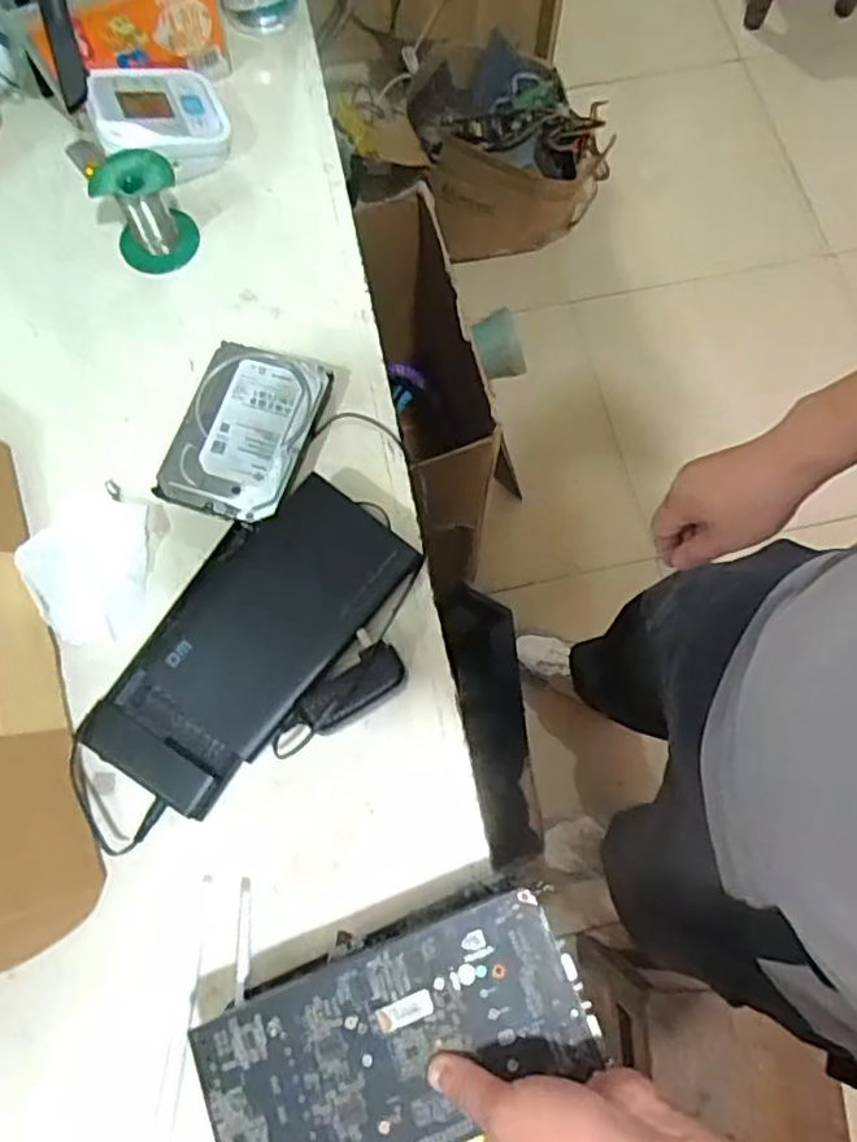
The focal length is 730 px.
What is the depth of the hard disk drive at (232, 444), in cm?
58.9
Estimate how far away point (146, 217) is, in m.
0.586
